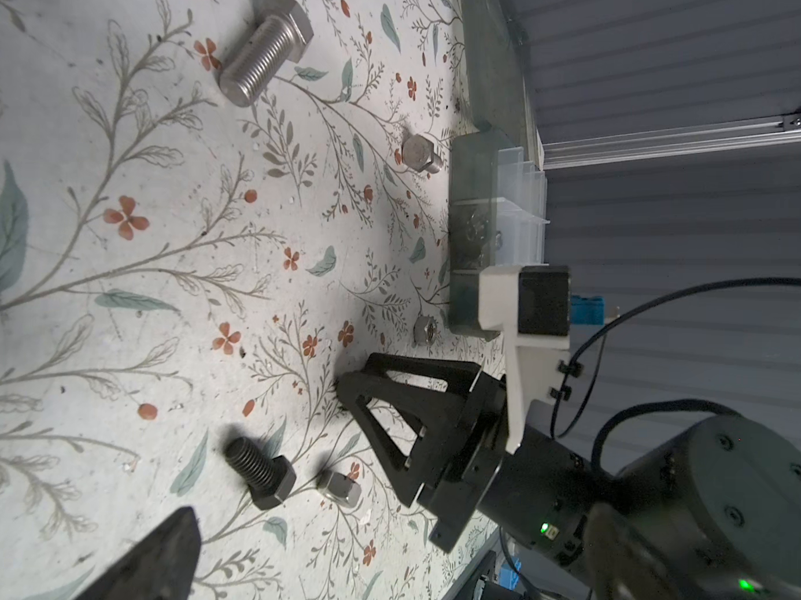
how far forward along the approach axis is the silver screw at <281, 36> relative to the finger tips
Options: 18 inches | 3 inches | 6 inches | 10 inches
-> 6 inches
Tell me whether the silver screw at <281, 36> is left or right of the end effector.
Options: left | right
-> left
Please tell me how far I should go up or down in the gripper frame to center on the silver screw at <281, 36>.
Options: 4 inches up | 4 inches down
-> 4 inches up
